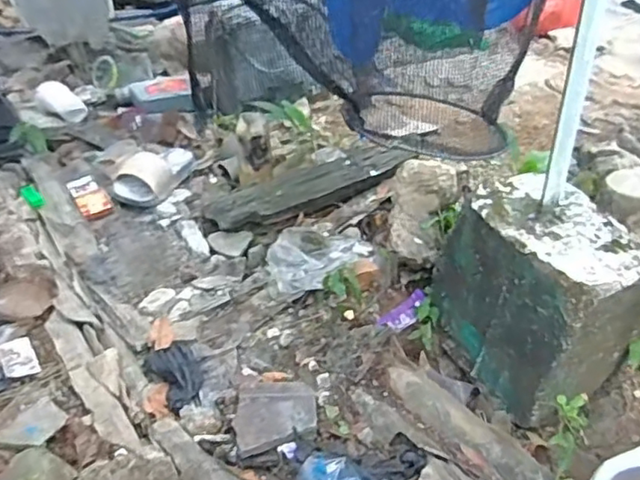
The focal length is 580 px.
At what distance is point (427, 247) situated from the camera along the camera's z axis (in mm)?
1095

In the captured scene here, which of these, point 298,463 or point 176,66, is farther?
point 176,66

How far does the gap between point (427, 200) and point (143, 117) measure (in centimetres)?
86.9

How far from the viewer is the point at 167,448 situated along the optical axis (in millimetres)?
864

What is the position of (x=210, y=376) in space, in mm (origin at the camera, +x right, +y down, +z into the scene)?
(-176, 230, 977)

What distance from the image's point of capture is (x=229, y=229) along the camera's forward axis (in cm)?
126.4

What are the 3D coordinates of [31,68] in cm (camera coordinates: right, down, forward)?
(-80.5, -47.5, 188.1)

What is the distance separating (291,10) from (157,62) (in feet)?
1.595

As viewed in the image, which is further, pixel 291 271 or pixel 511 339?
pixel 291 271

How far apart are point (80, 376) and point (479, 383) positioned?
0.649 m

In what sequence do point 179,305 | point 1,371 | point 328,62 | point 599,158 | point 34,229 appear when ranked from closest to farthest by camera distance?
point 1,371 → point 179,305 → point 34,229 → point 599,158 → point 328,62

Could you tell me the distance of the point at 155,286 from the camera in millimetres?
1155

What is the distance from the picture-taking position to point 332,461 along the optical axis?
0.799 m

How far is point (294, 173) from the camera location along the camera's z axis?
1409mm

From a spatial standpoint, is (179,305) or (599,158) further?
(599,158)

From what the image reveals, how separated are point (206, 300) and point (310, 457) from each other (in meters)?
0.427

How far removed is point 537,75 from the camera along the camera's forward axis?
7.191ft

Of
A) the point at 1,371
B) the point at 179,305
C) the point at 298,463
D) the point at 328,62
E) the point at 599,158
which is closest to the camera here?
the point at 298,463

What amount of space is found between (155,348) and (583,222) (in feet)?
2.453

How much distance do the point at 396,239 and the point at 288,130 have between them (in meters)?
0.655

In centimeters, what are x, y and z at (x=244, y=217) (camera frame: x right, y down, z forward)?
(-14.9, -4.1, 126.6)

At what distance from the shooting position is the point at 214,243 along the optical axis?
1.252m

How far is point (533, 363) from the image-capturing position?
0.835 m
